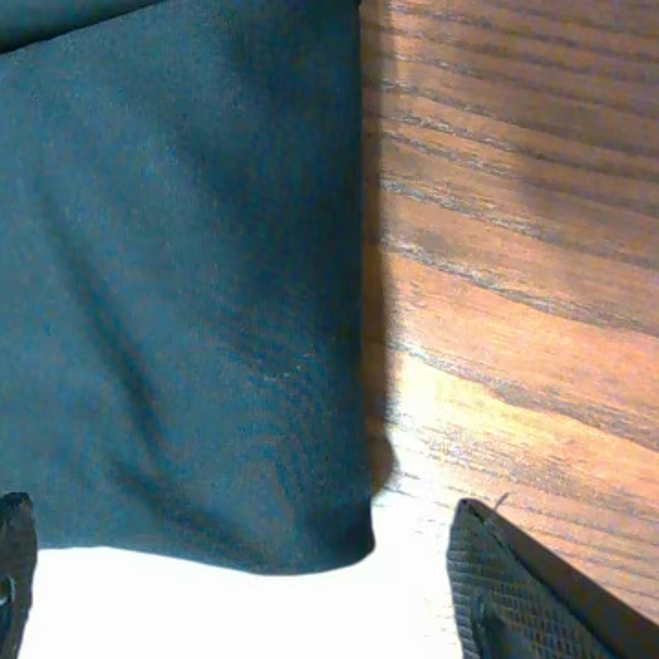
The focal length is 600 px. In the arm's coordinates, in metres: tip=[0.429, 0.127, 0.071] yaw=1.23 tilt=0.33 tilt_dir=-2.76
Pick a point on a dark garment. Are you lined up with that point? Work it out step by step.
Dark garment: at (15, 249)
Going straight down, the gripper lands at: (304, 406)
Gap right in the picture ≈ -0.090 m
Gap up in the picture ≈ 0.042 m
Picture right, in the arm's axes = (cos(yaw), sin(yaw)) = (cos(1.23), sin(1.23)) = (0.334, 0.942)
Picture up, in the arm's axes = (-sin(yaw), cos(yaw)) = (-0.942, 0.334)
Move = gap right × picture right + gap up × picture up = -0.090 × (0.334, 0.942) + 0.042 × (-0.942, 0.334) = (-0.070, -0.071) m
Target = tip + move = (0.429, 0.127) + (-0.070, -0.071) = (0.359, 0.056) m
Length of the move = √((-0.070)² + (-0.071)²) = 0.100 m
Lined up (within 0.02 m)? 0.100 ≥ 0.02, so no
